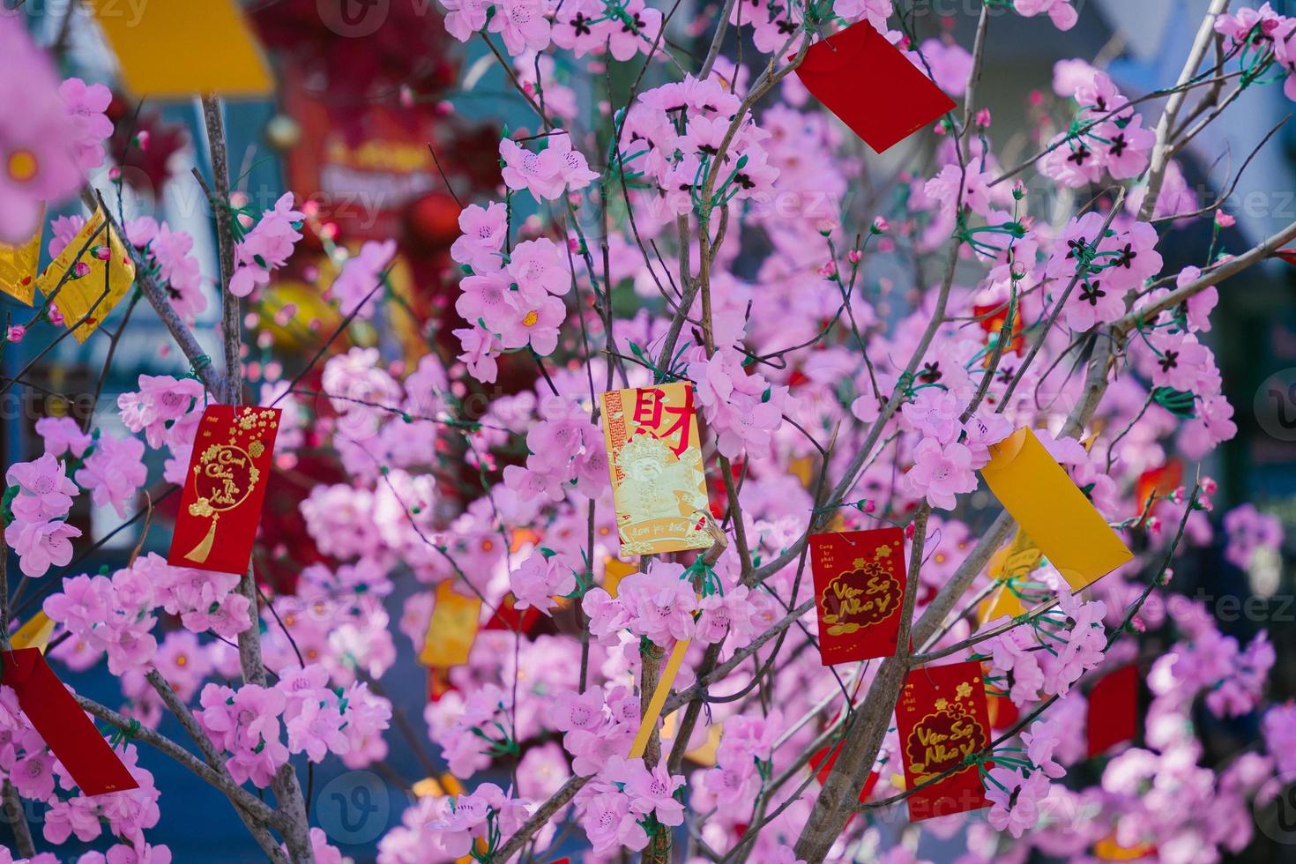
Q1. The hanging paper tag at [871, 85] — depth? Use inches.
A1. 43.1 inches, roughly.

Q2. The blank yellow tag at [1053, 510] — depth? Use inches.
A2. 41.5 inches, roughly.

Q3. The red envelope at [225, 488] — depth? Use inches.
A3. 44.2 inches, roughly.

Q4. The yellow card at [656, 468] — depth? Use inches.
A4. 40.8 inches, roughly.

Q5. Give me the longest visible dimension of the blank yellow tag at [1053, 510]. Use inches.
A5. Estimated 4.3 inches.

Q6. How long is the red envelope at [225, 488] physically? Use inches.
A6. Roughly 4.6 inches.

